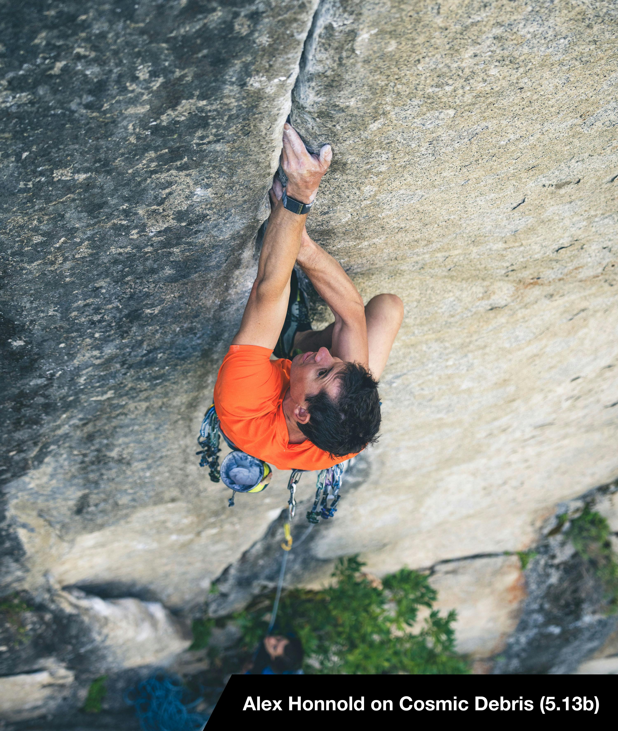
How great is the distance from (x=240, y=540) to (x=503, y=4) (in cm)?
392

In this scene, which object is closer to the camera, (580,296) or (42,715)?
(580,296)

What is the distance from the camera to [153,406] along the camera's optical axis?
268cm

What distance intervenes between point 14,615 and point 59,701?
44.8 inches

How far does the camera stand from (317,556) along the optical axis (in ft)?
15.2

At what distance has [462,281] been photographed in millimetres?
2590

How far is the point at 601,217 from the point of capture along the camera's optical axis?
2.36 meters

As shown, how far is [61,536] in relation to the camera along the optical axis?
128 inches

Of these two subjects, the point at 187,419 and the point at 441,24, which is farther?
the point at 187,419

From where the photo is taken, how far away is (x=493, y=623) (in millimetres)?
5348

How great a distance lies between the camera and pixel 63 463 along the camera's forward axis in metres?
2.72

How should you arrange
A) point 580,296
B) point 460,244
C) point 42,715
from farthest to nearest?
point 42,715, point 580,296, point 460,244

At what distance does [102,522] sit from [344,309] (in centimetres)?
230

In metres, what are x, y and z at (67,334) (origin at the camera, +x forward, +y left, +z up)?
(2.05, 1.00, 0.13)

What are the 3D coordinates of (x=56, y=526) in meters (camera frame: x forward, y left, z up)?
(3.15, 1.60, -1.02)

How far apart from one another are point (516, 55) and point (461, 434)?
2.72 metres

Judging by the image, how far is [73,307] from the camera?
6.41 feet

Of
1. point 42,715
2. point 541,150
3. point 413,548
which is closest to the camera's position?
point 541,150

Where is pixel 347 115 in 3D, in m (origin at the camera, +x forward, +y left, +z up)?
(1.57, -0.12, 0.79)

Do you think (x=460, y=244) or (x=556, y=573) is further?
(x=556, y=573)

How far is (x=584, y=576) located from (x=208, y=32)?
583cm

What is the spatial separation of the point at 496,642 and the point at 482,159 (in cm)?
547

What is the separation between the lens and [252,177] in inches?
67.9
